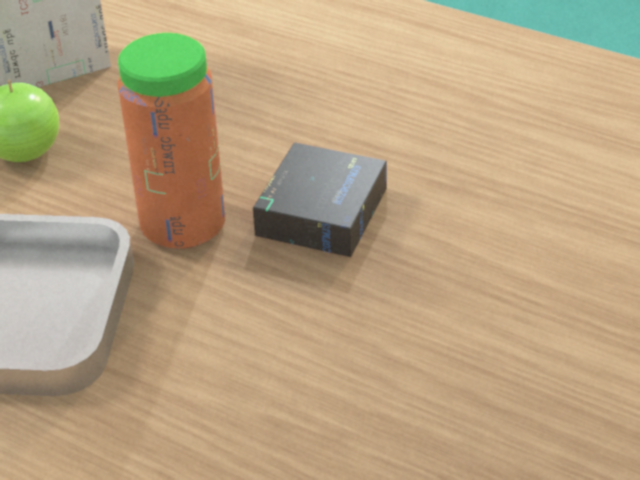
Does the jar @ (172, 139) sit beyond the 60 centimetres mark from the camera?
yes
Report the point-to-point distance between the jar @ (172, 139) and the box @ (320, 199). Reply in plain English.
Straight line: 12.2 centimetres.
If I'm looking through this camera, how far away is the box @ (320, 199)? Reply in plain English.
Close to 91.4 centimetres.
